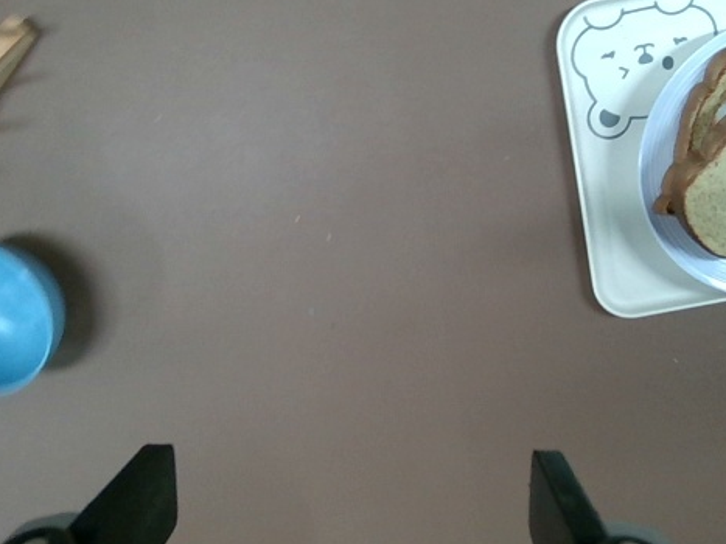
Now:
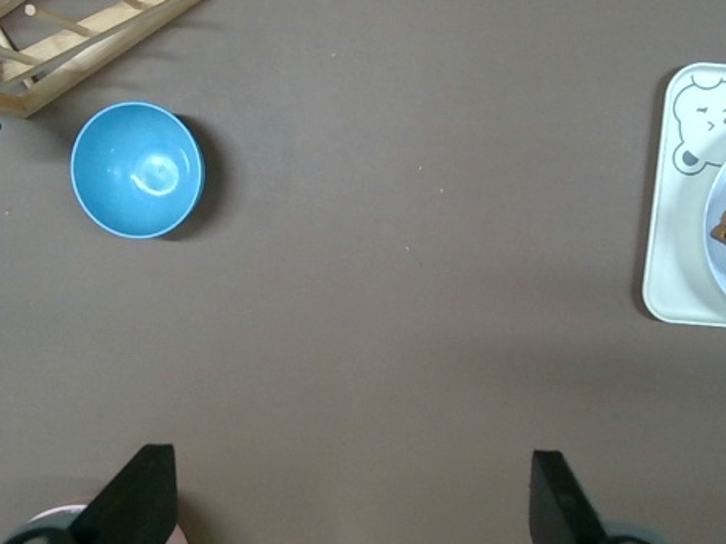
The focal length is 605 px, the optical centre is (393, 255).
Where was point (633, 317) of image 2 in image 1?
[591, 320]
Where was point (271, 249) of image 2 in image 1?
[165, 351]
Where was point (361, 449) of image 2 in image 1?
[331, 534]
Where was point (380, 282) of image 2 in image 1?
[293, 355]
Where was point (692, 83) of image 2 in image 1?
[587, 26]
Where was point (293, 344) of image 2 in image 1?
[223, 444]
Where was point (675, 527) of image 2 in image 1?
[702, 534]
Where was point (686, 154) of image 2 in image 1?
[603, 114]
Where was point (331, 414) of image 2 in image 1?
[288, 505]
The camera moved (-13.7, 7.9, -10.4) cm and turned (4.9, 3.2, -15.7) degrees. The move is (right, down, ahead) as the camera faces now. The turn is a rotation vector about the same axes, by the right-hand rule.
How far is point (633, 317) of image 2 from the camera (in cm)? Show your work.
Same point in image 1: (591, 320)
Lens distortion: small
With the camera's turn undone = (591, 320) rotated by (-4.9, -3.2, 15.7) degrees = (526, 418)
Disparity in x = 526 - 633 = -107 px
Pixels from centre = 526 - 393 = 133 px
Depth = (focal length * move right - pixels from centre * move ahead) / disparity = (605 * (-13.7) - 133 * (-10.4)) / (-107) = (-8288.5 - (-1383.2)) / (-107) = -6905.3 / (-107) = 64.5 cm
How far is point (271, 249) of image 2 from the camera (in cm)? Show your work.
Same point in image 1: (165, 351)
Lens distortion: small
With the camera's turn undone = (165, 351) rotated by (-4.9, -3.2, 15.7) degrees = (97, 334)
Disparity in x = 97 - 271 = -174 px
Pixels from centre = 97 - 393 = -296 px
Depth = (focal length * move right - pixels from centre * move ahead) / disparity = (605 * (-13.7) - (-296) * (-10.4)) / (-174) = (-8288.5 - 3078.4) / (-174) = -11366.9 / (-174) = 65.3 cm
